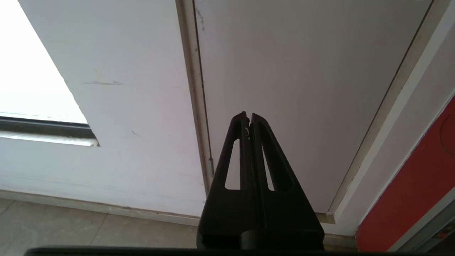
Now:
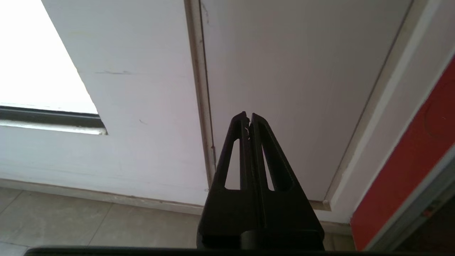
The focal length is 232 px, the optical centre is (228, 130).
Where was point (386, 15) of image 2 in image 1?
[400, 22]
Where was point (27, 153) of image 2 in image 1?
[16, 163]
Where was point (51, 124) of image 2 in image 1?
[40, 134]
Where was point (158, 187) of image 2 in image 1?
[154, 198]
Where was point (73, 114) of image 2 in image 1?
[63, 124]
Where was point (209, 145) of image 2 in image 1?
[206, 157]
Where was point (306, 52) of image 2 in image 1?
[311, 62]
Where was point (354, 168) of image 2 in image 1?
[360, 181]
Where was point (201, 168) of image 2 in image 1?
[198, 180]
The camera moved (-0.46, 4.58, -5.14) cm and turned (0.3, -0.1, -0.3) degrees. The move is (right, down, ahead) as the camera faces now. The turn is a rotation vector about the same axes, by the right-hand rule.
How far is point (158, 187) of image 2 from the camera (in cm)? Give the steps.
Match in image 1: (154, 198)
Lens distortion: small
Without the rotation = (154, 198) rotated by (-0.3, 0.1, 0.3) degrees = (154, 199)
Disparity in y = 199 − 187 = 12 px
Pixels from centre = 199 − 130 = 69 px
Depth = (focal length × move down − pixels from centre × move ahead) ÷ disparity = (232 × 4.58 − 69 × (-5.14)) ÷ 12 = (1062.56 − (-354.66)) ÷ 12 = 1417.22 ÷ 12 = 118.1 cm
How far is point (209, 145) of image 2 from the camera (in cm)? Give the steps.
Match in image 1: (206, 157)
Lens distortion: small
Without the rotation = (206, 157) rotated by (-0.3, 0.1, 0.3) degrees = (206, 158)
Disparity in y = 158 − 145 = 13 px
Pixels from centre = 158 − 130 = 28 px
Depth = (focal length × move down − pixels from centre × move ahead) ÷ disparity = (232 × 4.58 − 28 × (-5.14)) ÷ 13 = (1062.56 − (-143.92)) ÷ 13 = 1206.48 ÷ 13 = 92.8 cm
